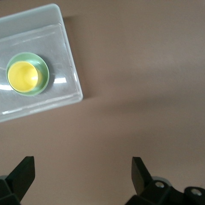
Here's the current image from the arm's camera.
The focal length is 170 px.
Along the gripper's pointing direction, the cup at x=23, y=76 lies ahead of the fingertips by 29.0cm.
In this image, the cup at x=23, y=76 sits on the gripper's left.
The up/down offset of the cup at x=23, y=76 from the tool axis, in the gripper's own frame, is 11.2cm up.
